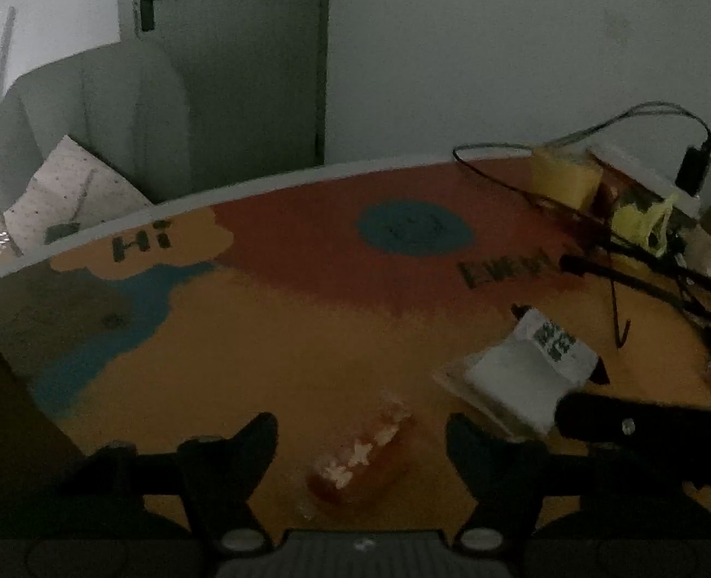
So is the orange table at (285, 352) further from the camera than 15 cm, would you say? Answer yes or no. yes
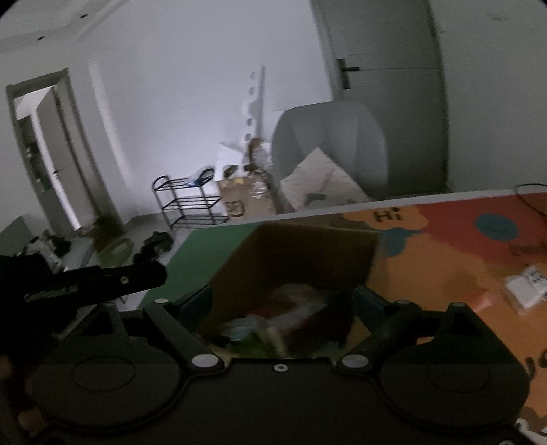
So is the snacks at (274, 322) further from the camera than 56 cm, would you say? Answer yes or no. no
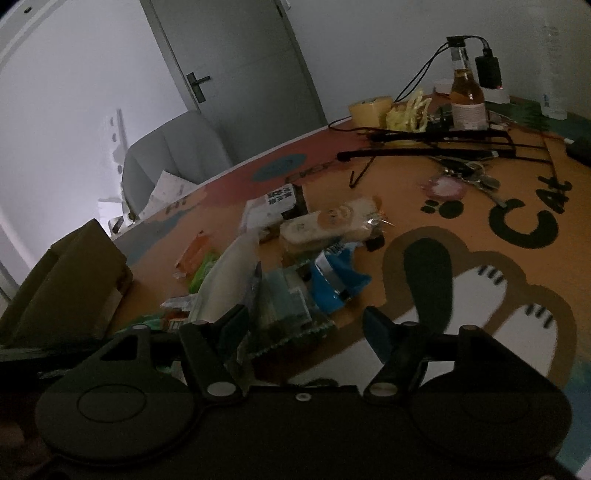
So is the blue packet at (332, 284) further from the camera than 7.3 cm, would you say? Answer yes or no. yes
